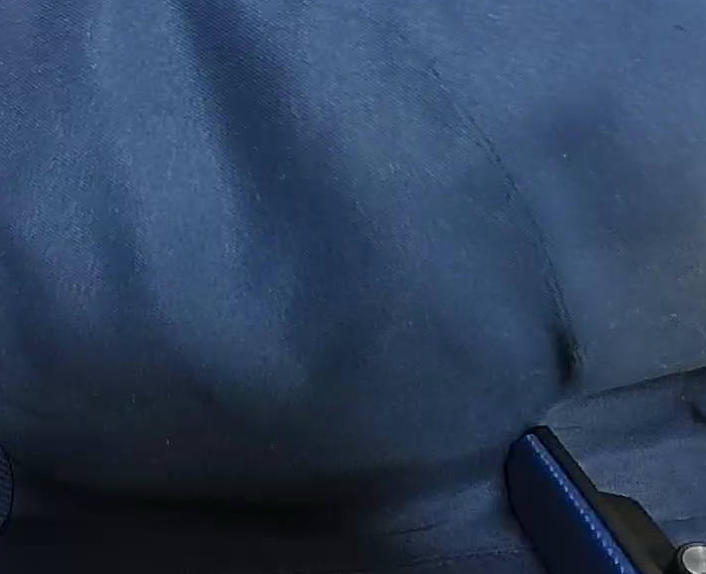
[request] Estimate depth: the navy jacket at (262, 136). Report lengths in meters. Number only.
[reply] 0.094
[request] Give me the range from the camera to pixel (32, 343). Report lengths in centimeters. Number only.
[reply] 9.2
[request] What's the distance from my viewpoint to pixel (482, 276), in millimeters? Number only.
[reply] 102
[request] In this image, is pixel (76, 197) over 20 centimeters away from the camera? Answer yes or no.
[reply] no
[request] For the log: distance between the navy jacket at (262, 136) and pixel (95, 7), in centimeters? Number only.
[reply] 3.7
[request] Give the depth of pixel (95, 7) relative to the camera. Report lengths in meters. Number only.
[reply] 0.088
